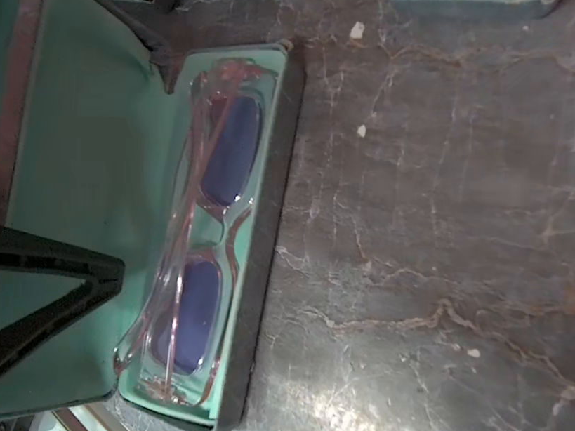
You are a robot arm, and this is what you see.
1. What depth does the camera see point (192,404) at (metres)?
0.213
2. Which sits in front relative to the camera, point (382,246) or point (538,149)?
point (538,149)
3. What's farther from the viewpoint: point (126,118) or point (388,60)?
point (126,118)
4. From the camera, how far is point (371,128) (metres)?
0.200
